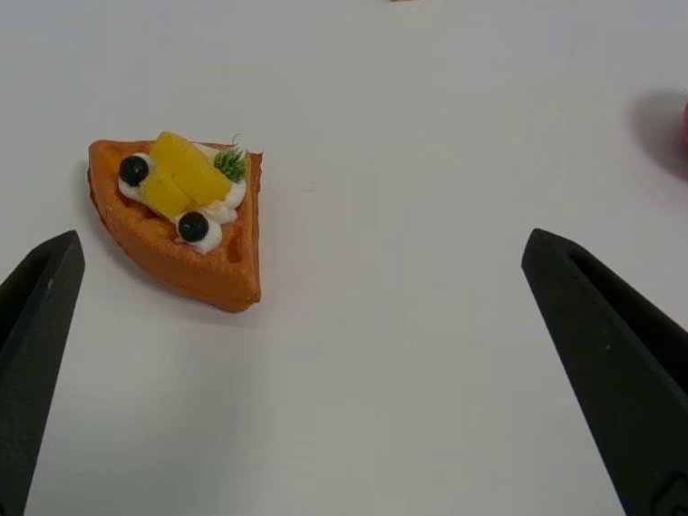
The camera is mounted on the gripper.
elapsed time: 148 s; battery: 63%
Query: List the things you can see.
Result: Topped waffle wedge, two dark gripper fingers, white surface, an orange-yellow sliver at the top, a reddish-pink edge at the right
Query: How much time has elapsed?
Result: 148 s
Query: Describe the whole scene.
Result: A wedge of waffle with yellow chunks, white cream, dark berries and a green sprig sits on a plain white surface. Two dark gripper fingers reach in from the left and right sides. Small parts of other objects peek in at the top and right edges.
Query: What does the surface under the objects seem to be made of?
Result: It looks like a smooth, pale sheet of something like plastic or laminate.
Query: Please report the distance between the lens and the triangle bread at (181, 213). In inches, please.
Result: 9.6
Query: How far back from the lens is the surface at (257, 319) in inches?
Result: 10.6
